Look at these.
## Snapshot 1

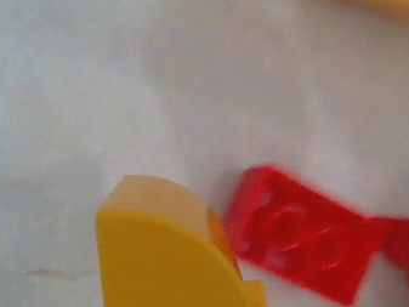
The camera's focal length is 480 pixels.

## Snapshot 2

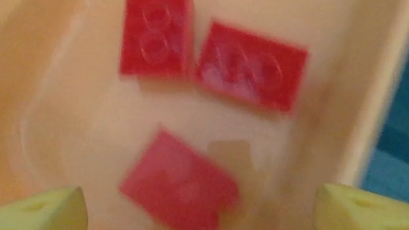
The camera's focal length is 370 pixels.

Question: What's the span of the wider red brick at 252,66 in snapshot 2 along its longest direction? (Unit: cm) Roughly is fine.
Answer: 5

